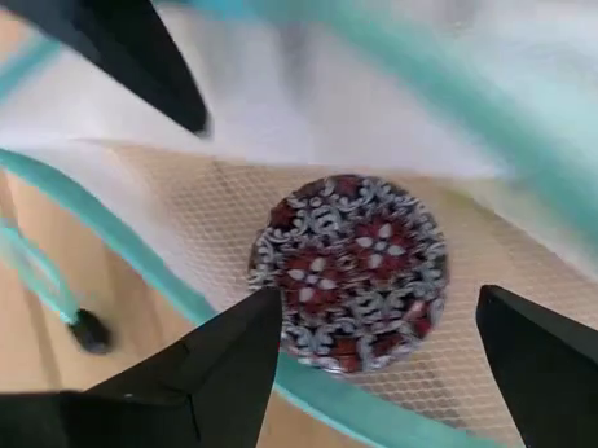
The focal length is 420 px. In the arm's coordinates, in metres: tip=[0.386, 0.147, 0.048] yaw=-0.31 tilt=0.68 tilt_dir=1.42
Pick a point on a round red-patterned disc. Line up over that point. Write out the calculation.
Round red-patterned disc: at (348, 271)
Going straight down, the gripper lands at: (390, 312)
Offset right in the image ≈ -0.012 m
Offset up in the image ≈ 0.012 m
Image right, in the arm's axes = (cos(yaw), sin(yaw)) = (cos(-0.31), sin(-0.31)) = (0.952, -0.305)
Image up, in the arm's axes = (-sin(yaw), cos(yaw)) = (0.305, 0.952)
Move = offset right × image right + offset up × image up = -0.012 × (0.952, -0.305) + 0.012 × (0.305, 0.952) = (-0.008, 0.015) m
New position = tip + move = (0.386, 0.147) + (-0.008, 0.015) = (0.378, 0.162) m
Distance to move = √((-0.008)² + 0.015²) = 0.017 m
Lined up before the move (within 0.02 m)? 0.017 < 0.02, so yes
